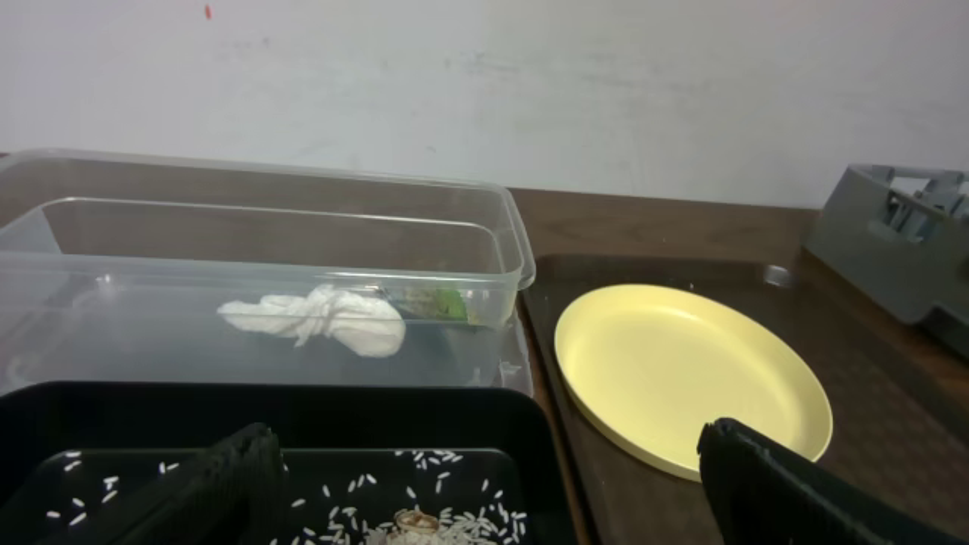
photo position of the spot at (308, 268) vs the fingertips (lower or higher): higher
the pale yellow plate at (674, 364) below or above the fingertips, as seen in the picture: above
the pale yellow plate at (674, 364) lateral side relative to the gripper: right
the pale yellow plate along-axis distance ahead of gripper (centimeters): 22.7
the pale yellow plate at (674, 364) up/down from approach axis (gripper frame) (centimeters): 14.9 down
